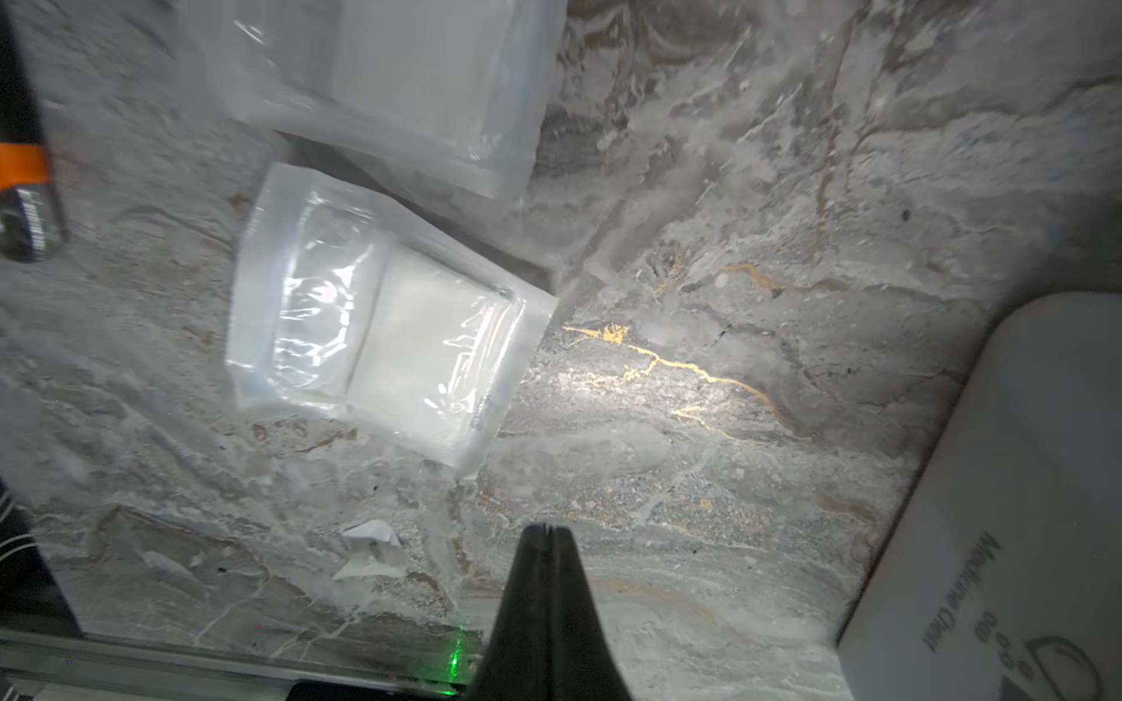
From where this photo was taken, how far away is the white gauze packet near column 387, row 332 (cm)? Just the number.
16.1
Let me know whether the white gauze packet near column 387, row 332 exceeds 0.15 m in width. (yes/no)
no
